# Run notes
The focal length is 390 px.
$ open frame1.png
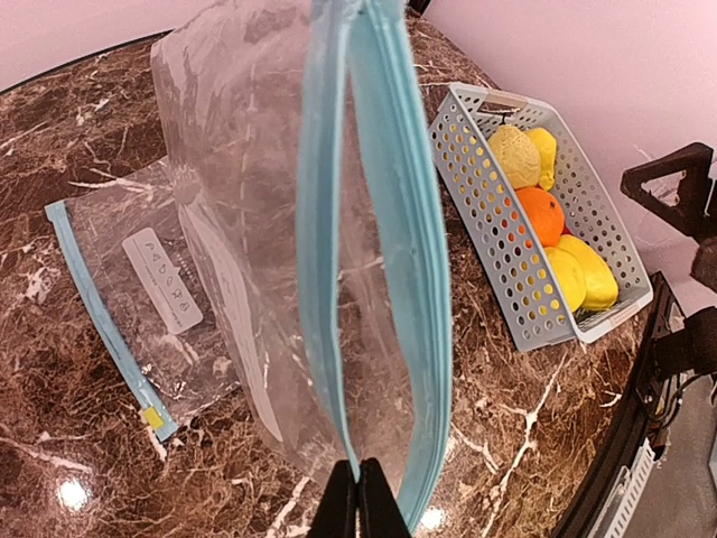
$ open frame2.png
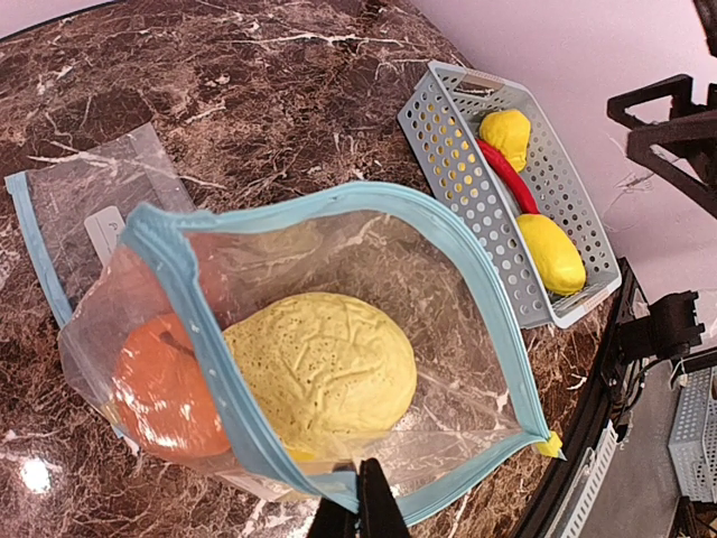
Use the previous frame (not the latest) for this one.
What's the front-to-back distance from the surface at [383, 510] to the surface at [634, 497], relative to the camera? 10.7 inches
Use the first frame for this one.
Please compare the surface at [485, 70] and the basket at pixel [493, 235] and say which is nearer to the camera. the basket at pixel [493, 235]
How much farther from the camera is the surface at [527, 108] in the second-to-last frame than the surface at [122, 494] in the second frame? 9.9 inches
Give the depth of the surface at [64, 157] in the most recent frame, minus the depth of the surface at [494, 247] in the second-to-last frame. -5.0 inches
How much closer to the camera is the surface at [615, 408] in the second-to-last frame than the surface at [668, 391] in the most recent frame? 7.5 inches
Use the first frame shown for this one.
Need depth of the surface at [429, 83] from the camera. 19.7 inches
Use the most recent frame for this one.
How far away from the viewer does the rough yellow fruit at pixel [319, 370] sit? 5.3 inches
